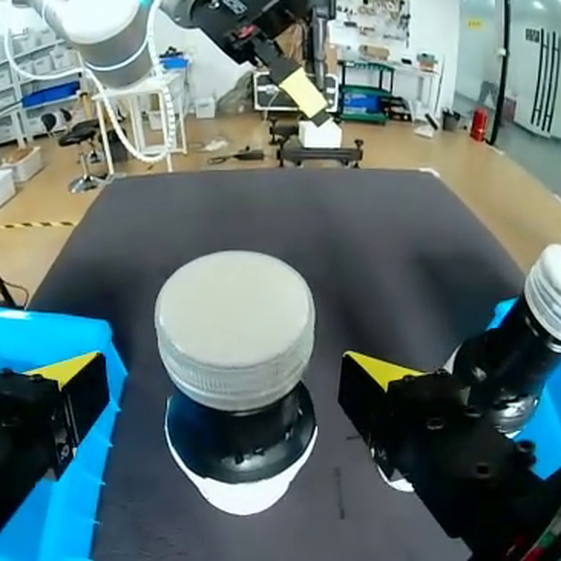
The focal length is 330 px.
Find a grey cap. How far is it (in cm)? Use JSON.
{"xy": [233, 314], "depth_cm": 7.3}
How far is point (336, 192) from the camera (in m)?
0.531
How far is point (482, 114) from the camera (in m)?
3.035
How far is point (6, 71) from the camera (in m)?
3.047
